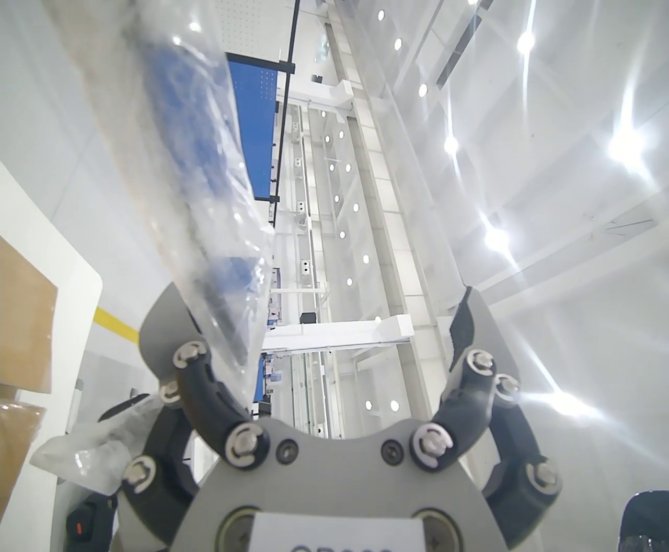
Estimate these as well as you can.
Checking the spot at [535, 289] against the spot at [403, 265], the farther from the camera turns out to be the spot at [403, 265].
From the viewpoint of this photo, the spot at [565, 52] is 5.0 m away.
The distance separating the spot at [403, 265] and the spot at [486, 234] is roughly 2.8 m.
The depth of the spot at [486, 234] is 7.4 m.
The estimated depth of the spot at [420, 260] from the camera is 9.2 m.
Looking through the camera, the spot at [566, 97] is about 5.2 m away.
